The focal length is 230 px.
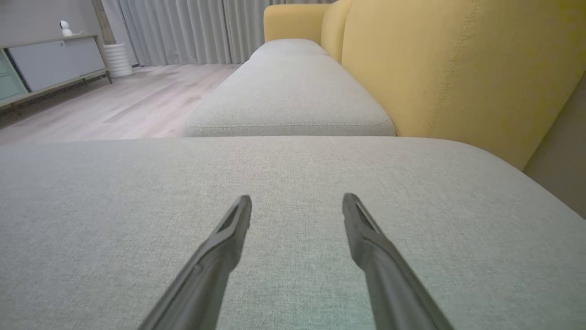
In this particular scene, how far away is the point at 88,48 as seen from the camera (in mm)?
2115

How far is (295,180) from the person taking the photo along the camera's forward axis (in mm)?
266

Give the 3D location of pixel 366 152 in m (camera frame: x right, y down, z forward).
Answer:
(0.107, -0.045, 0.332)

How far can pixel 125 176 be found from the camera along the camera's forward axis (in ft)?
0.898

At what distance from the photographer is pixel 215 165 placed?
295 millimetres

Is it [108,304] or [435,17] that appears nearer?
[108,304]

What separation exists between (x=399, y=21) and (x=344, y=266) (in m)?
0.694

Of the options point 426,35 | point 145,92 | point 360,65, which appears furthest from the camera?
point 145,92

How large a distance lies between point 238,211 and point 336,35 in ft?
5.545

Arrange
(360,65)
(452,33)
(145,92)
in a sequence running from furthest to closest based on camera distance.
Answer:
(145,92) → (360,65) → (452,33)

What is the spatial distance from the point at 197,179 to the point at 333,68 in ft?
2.936

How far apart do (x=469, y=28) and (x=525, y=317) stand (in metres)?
0.464

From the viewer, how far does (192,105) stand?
5.660 ft

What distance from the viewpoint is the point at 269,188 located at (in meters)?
0.251

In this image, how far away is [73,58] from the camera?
6.420 ft

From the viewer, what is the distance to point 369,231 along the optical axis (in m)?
0.082

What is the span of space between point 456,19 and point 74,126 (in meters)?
2.028

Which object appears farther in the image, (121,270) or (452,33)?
(452,33)

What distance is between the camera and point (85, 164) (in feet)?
1.005

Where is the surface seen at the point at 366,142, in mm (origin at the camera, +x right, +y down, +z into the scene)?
(121, -68, 372)

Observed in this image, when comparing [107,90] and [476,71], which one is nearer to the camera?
[476,71]

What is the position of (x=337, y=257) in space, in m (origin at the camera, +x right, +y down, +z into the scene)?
(0.036, 0.060, 0.184)

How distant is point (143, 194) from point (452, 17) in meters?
0.579
